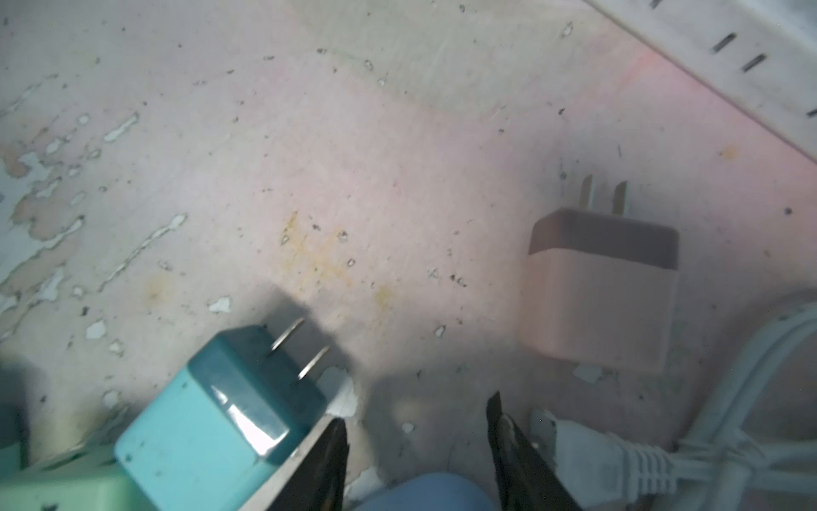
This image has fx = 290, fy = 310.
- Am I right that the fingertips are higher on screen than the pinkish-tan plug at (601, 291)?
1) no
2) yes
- 1) no
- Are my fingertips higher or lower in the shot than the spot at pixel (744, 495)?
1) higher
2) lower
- 1) higher
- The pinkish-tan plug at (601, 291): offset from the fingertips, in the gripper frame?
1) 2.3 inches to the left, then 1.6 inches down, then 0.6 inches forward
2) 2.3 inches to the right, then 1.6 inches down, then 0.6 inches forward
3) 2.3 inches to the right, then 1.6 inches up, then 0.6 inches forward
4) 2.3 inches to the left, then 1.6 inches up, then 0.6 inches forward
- 3) 2.3 inches to the right, then 1.6 inches up, then 0.6 inches forward
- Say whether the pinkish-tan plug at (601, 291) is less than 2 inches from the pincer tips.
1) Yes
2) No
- 2) No
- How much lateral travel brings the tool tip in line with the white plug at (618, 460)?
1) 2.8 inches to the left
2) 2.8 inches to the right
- 2) 2.8 inches to the right
